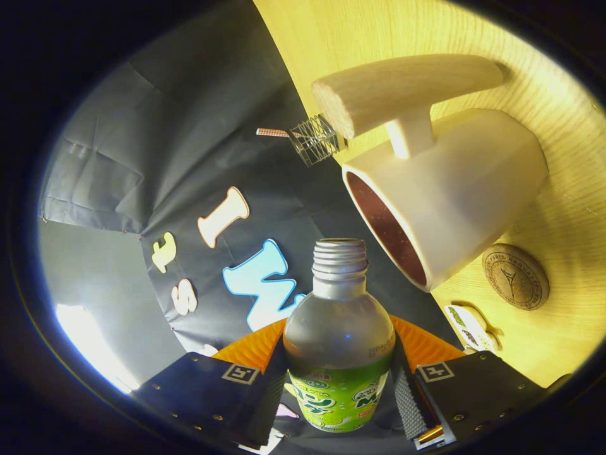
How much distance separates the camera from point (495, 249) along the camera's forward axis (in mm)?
118

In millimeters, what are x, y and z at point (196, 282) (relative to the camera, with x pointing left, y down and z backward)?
(483, 264, -806)

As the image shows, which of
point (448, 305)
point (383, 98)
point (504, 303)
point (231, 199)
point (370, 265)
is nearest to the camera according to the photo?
point (383, 98)

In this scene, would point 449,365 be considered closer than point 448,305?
Yes

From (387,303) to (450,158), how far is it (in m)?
0.555

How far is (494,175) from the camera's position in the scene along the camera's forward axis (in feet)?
0.165

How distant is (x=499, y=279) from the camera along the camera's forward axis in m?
0.122

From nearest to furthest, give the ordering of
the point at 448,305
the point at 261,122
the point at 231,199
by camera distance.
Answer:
the point at 448,305
the point at 261,122
the point at 231,199

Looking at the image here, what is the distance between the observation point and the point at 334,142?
1.186 ft

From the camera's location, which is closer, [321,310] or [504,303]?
[321,310]

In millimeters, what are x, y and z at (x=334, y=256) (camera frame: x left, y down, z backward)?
(-15, 16, -97)

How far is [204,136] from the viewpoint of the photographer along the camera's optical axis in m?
0.689

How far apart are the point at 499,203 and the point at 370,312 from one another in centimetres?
8.4

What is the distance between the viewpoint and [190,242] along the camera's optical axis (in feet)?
2.819

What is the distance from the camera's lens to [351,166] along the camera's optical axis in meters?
0.081

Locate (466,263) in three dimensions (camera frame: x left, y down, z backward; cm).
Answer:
(-6.6, 1.6, -6.4)

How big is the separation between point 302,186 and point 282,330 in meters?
0.599

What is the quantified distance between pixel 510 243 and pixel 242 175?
0.843 metres

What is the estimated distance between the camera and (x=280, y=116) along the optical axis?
67.0 centimetres

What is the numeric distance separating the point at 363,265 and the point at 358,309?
0.086 ft

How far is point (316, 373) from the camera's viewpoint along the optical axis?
0.082m

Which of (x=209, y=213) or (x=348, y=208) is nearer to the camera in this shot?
(x=348, y=208)

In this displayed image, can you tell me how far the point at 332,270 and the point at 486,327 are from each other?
303 mm
